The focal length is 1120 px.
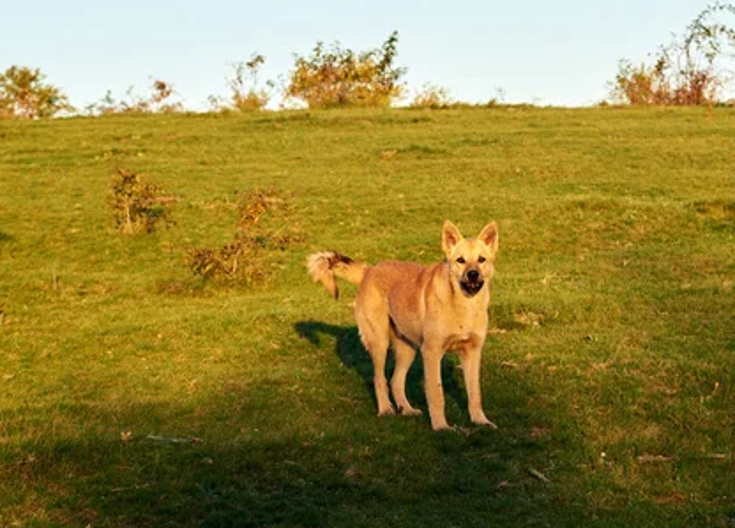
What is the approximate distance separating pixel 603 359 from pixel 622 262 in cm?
706

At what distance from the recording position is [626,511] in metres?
9.25

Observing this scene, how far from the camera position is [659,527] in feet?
28.9

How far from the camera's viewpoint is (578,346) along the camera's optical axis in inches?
584

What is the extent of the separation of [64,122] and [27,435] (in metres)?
30.8

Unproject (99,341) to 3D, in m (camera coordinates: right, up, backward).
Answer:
(-3.95, -1.15, -16.76)

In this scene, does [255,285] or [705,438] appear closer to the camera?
[705,438]

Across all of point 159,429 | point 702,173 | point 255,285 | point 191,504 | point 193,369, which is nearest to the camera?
point 191,504

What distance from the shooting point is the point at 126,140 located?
36457 millimetres

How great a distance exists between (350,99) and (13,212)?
24.3 meters

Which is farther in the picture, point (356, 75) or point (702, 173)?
point (356, 75)

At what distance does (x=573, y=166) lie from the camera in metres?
30.0

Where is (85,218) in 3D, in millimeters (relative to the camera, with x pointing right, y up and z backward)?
(-6360, 1033, -25742)

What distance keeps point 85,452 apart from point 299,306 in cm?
749

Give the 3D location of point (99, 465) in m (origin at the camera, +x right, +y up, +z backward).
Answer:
(-2.61, -1.97, -11.06)

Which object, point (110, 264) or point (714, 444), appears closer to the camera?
point (714, 444)

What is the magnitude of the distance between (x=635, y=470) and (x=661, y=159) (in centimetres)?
2138

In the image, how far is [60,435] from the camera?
11810 millimetres

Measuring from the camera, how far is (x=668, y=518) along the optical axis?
902 centimetres

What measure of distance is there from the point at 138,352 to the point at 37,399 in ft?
8.02

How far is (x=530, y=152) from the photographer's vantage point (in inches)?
1265

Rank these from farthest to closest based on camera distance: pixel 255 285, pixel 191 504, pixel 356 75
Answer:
1. pixel 356 75
2. pixel 255 285
3. pixel 191 504

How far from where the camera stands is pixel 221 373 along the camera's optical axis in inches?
572
